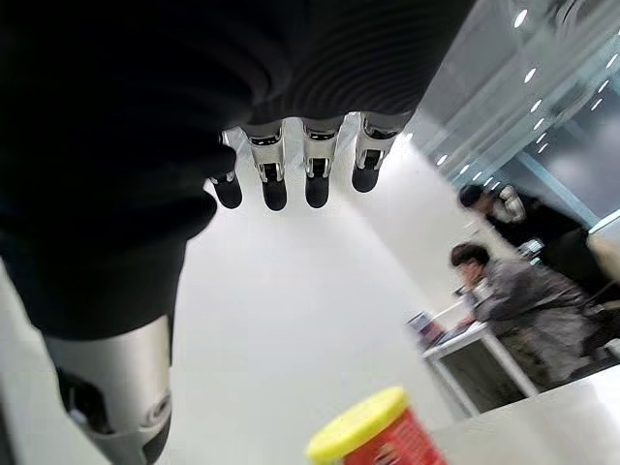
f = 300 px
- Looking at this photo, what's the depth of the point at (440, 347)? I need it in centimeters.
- ~183.1 centimeters
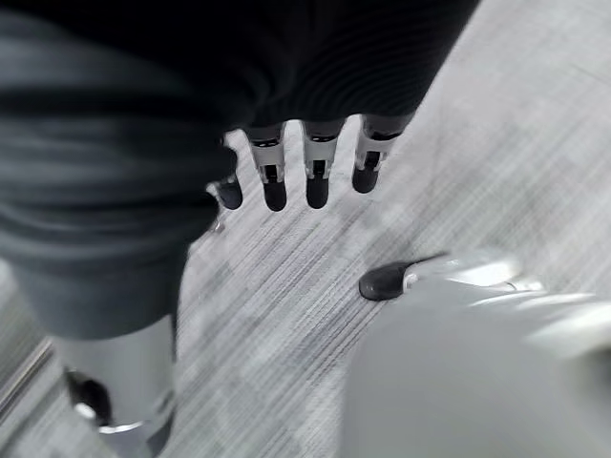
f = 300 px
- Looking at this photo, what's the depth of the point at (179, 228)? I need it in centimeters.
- ~6.1 centimeters
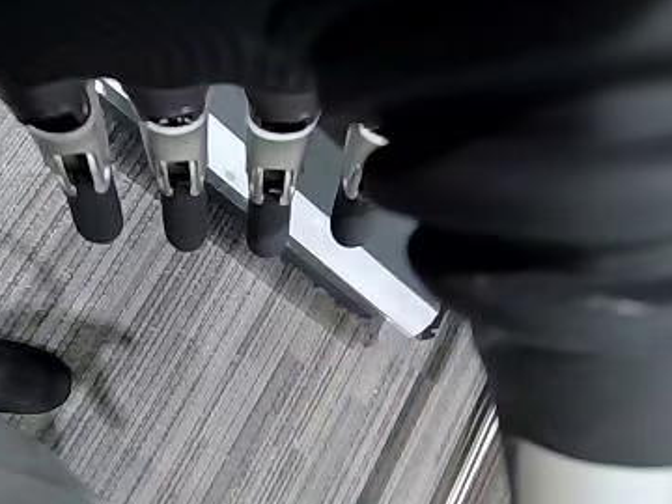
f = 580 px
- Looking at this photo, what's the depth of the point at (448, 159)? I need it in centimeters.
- ~5.4 centimeters
